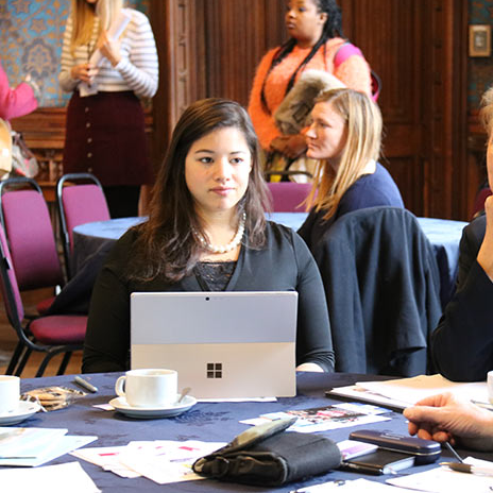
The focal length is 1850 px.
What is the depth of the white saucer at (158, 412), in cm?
329.5
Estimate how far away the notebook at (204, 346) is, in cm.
342.8
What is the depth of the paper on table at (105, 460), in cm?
305.7
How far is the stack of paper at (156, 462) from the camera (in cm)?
305.8
